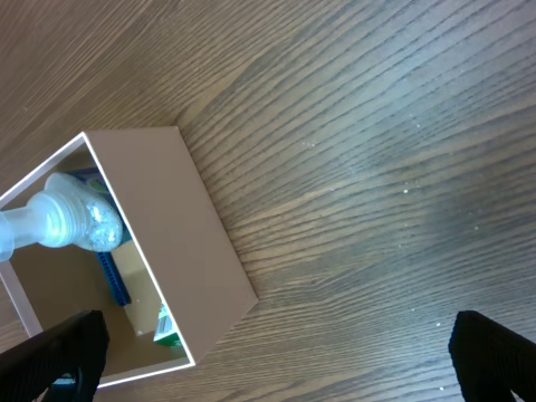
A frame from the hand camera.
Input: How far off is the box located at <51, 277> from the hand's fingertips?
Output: The distance from the fingertips to the box located at <51, 277> is 36.9 centimeters.
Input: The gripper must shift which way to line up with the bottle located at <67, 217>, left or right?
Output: For alignment with the bottle located at <67, 217>, the direction of travel is left.
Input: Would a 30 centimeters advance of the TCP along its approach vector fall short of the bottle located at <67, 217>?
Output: No.
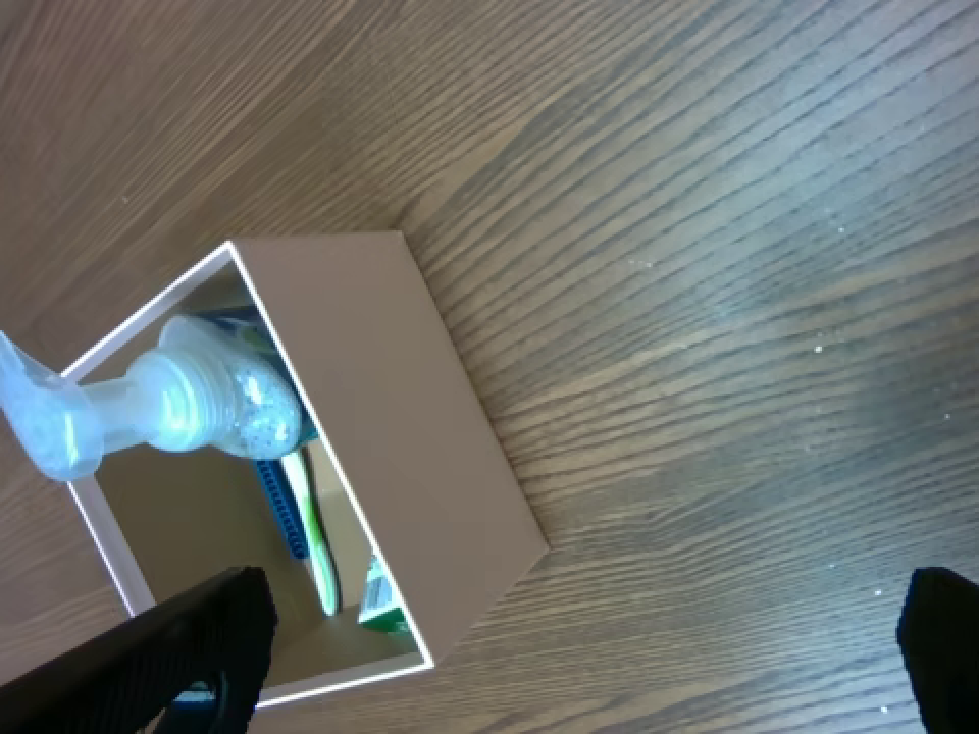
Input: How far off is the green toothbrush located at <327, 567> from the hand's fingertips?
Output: The distance from the fingertips to the green toothbrush located at <327, 567> is 36.4 centimeters.
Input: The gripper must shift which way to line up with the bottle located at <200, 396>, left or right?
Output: For alignment with the bottle located at <200, 396>, the direction of travel is left.
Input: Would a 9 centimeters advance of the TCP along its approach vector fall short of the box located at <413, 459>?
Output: Yes.
